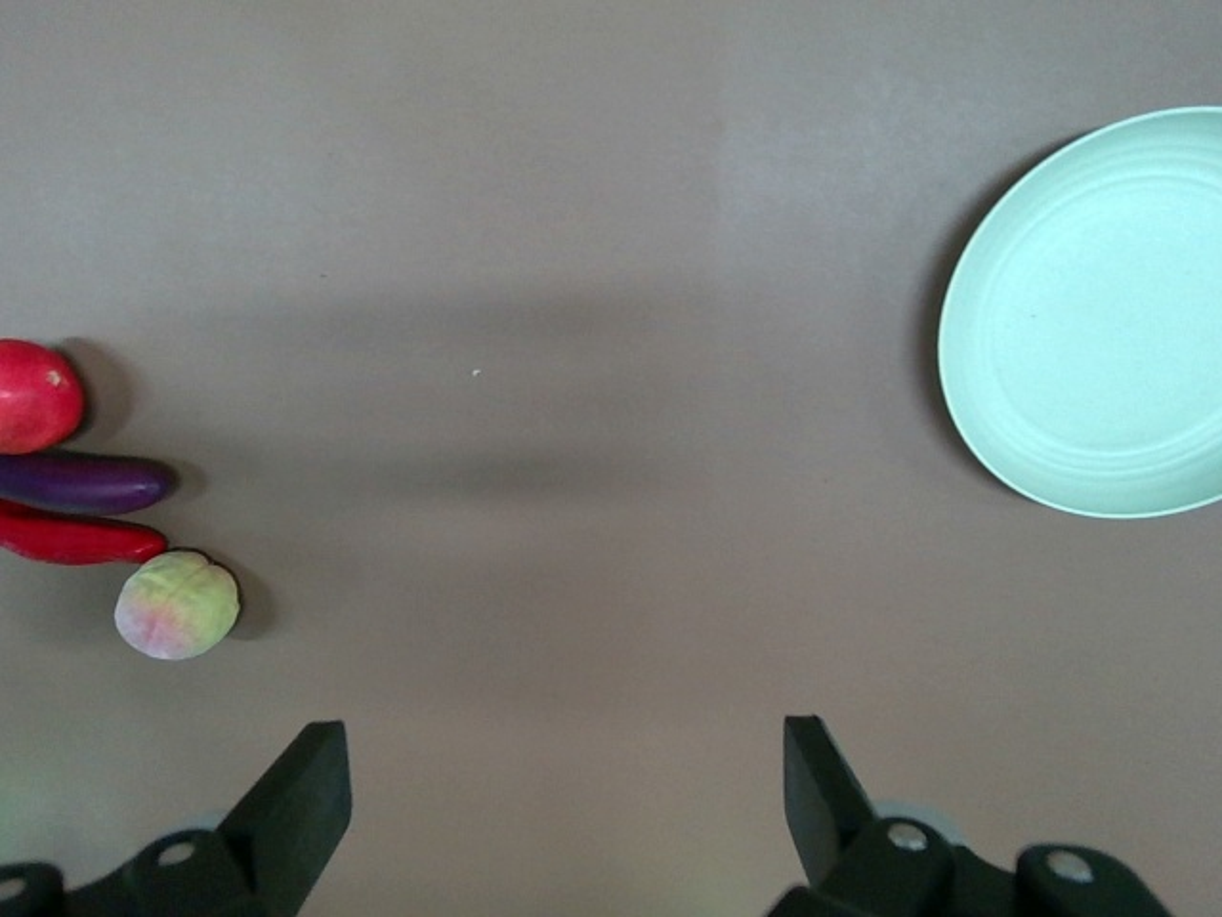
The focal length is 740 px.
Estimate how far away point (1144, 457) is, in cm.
44.2
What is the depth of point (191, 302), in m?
0.506
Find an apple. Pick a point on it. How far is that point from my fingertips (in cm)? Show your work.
Where the fingertips would meet: at (566, 730), depth ≈ 16.4 cm
Apple: at (35, 394), depth ≈ 47.4 cm
Forward = object depth - fingertip depth = 47.4 - 16.4 = 31.0 cm
Right of the fingertips ≈ -36.5 cm
Down from the fingertips ≈ -10.3 cm
Distance = √(forward² + right² + down²) = √(31.0² + (-36.5)² + (-10.3)²) = 49.0 cm
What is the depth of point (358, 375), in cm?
50.5
